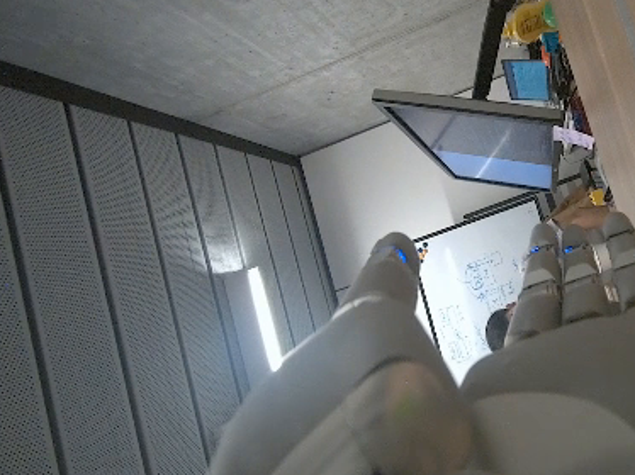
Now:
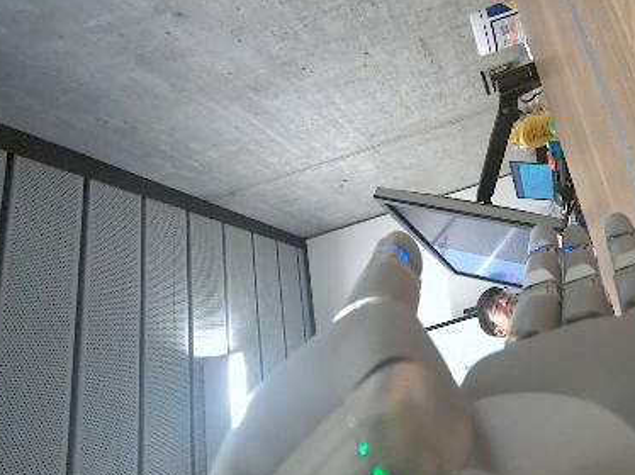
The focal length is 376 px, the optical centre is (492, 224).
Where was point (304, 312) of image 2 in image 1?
[310, 230]
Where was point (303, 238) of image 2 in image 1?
[296, 156]
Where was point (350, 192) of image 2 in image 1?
[338, 105]
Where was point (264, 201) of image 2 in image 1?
[251, 119]
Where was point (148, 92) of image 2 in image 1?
[109, 2]
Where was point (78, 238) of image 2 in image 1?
[75, 166]
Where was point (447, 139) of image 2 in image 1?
[435, 40]
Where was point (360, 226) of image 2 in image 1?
[353, 140]
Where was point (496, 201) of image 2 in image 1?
[491, 99]
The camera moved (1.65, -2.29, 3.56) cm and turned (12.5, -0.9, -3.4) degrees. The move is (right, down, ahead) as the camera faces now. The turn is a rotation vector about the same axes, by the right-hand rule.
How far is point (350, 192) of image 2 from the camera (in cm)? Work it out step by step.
Match in image 1: (338, 105)
Lens distortion: small, but non-square pixels can throw off triangulation
Estimated depth ≈ 214.8 cm
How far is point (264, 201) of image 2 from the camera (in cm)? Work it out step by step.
Match in image 1: (251, 119)
Lens distortion: small, but non-square pixels can throw off triangulation
Estimated depth ≈ 198.9 cm
